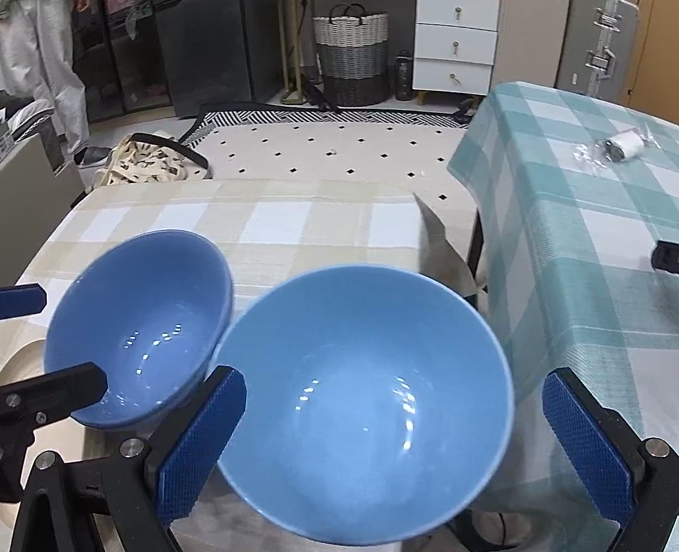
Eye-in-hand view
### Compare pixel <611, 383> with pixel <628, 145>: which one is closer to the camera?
pixel <611, 383>

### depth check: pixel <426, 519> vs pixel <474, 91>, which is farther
pixel <474, 91>

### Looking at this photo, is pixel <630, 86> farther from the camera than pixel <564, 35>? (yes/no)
yes

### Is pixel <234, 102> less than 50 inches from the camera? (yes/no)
no

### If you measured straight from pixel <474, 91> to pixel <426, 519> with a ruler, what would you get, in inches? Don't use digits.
sixty-six inches

